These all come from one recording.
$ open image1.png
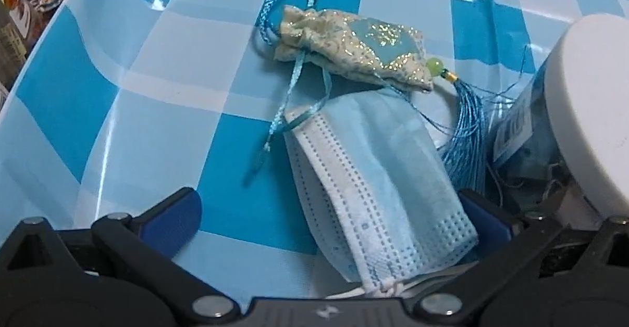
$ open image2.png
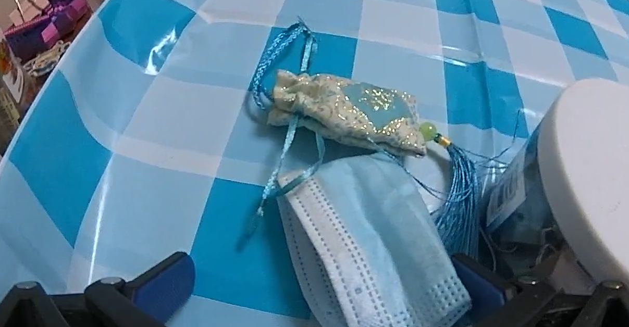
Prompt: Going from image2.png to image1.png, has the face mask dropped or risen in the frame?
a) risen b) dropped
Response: a) risen

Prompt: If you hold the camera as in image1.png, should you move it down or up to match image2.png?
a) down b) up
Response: b) up

